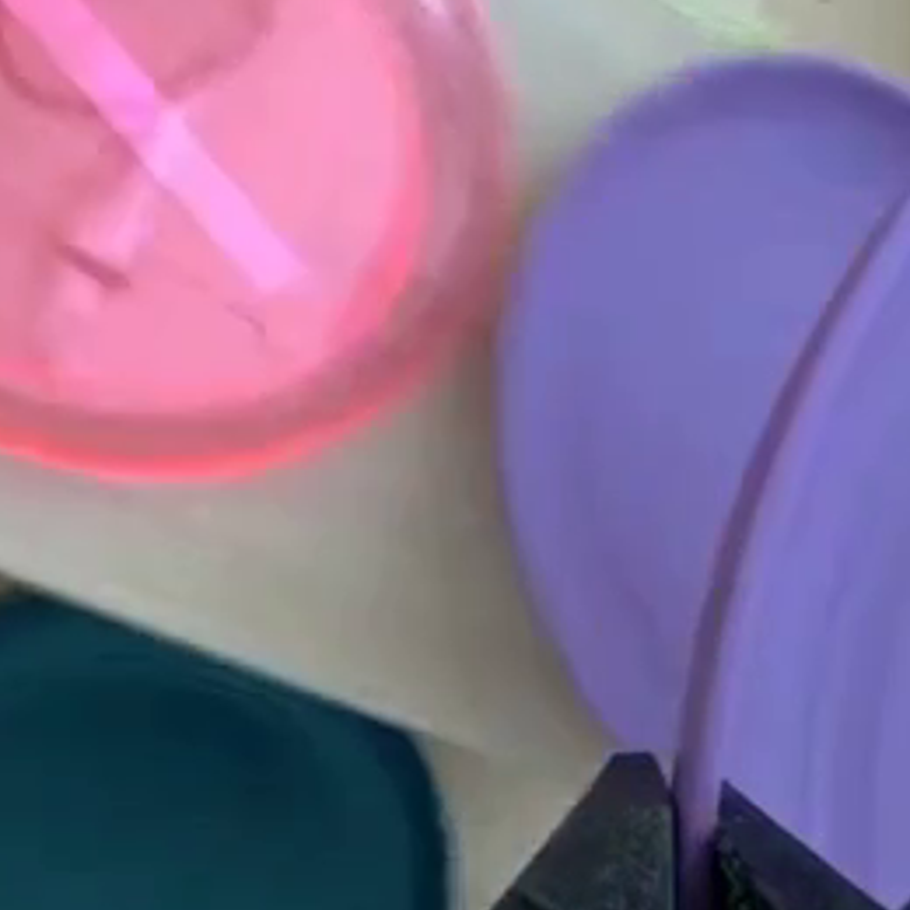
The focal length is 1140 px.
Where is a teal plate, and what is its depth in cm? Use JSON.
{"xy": [99, 838], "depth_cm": 33.8}
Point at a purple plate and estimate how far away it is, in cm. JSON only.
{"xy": [736, 180], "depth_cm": 25.5}
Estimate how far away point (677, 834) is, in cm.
9.0
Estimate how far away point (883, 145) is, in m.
0.269
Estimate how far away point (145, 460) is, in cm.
21.9
